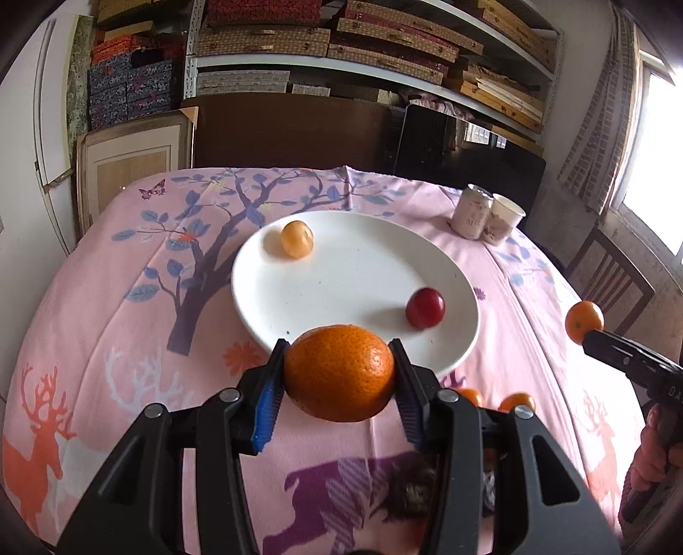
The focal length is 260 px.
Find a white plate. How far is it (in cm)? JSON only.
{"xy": [366, 264], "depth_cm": 31.9}
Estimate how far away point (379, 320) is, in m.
0.258
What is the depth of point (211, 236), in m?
0.318
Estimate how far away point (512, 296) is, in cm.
33.3
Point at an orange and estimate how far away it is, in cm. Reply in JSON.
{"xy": [337, 376], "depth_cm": 8.6}
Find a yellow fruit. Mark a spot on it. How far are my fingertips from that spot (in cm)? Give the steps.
Where the fingertips would meet: pixel (337, 349), depth: about 13.1 cm
Yellow fruit: pixel (297, 235), depth: about 28.3 cm
Ahead = object depth - fingertip depth = 28.3 - 13.1 = 15.2 cm
Right of the fingertips: about -4.4 cm
Down from the fingertips: about -8.4 cm
Distance = sqrt(ahead^2 + right^2 + down^2) = sqrt(15.2^2 + (-4.4)^2 + (-8.4)^2) = 17.9 cm
